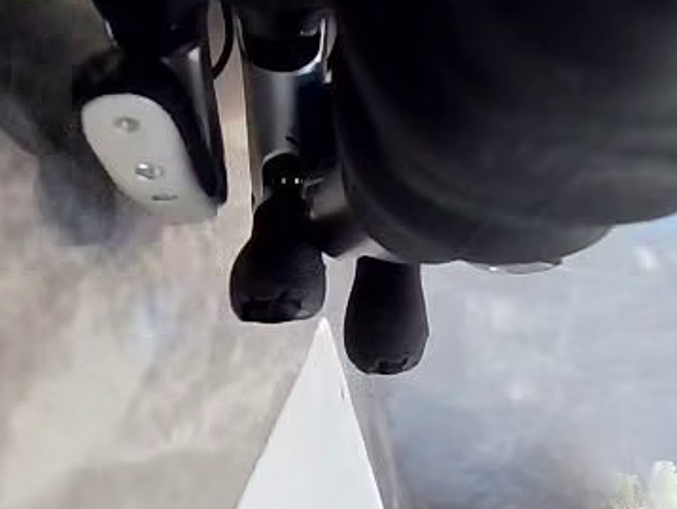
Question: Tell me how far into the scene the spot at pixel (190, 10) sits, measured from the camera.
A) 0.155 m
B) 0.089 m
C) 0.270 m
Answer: B) 0.089 m

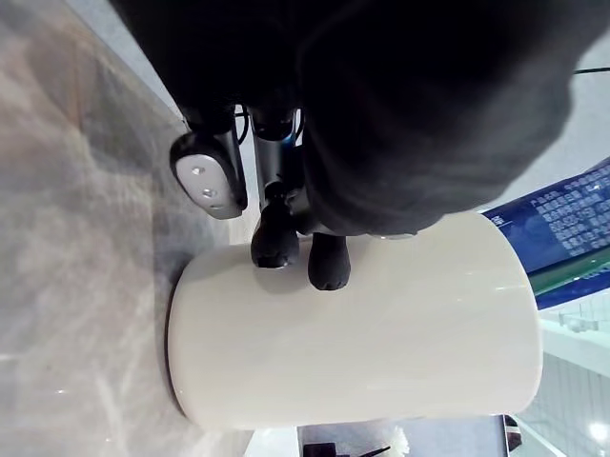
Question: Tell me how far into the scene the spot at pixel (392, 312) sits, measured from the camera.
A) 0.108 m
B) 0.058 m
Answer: A) 0.108 m

